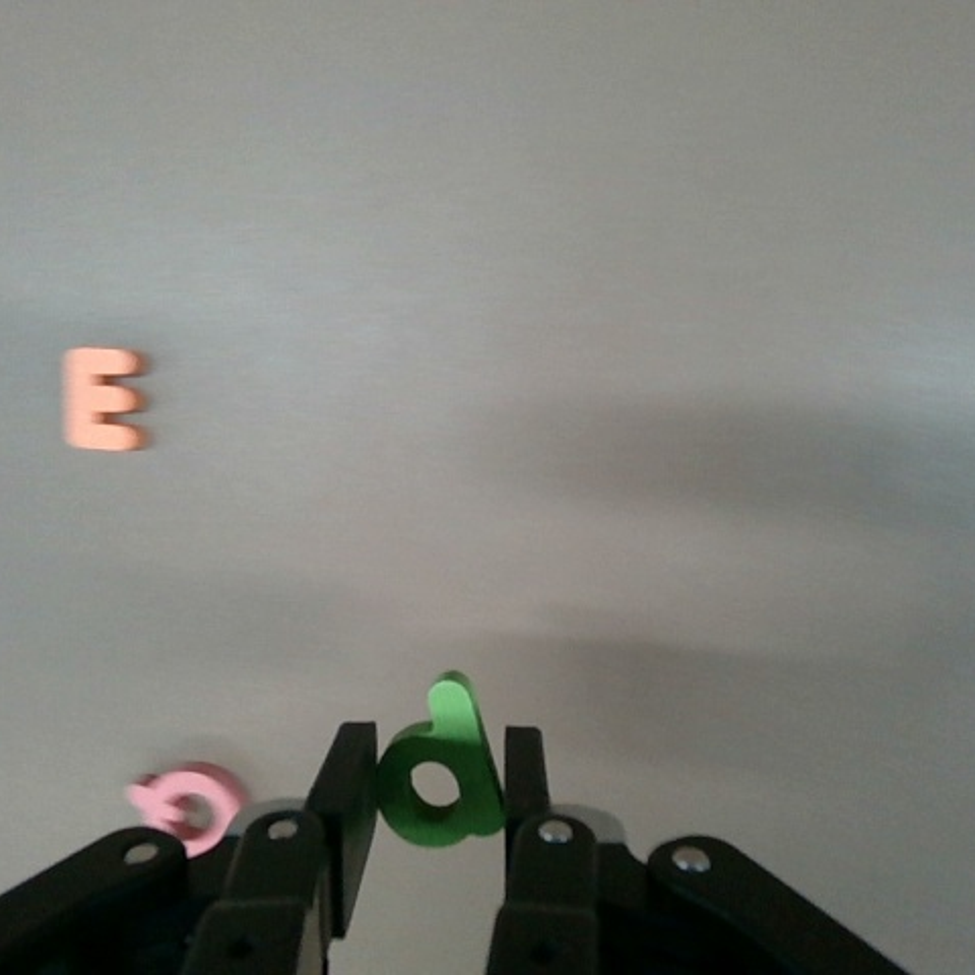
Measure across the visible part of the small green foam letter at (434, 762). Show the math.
Actual size ≈ 2.3 cm
Edges: (378, 779), (487, 748)
Apparent size = √((487 - 378)² + (779 - 748)²) = 113 px
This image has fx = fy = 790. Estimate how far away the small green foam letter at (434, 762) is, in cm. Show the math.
Depth = focal length · actual size / apparent size = 790 · 2.3 / 113 = 16.1 cm
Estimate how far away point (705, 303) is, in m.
0.225
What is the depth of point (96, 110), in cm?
23.4
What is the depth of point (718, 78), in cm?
21.6
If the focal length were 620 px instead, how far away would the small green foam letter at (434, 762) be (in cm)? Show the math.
Depth = focal length · actual size / apparent size = 620 · 2.3 / 113 = 12.6 cm
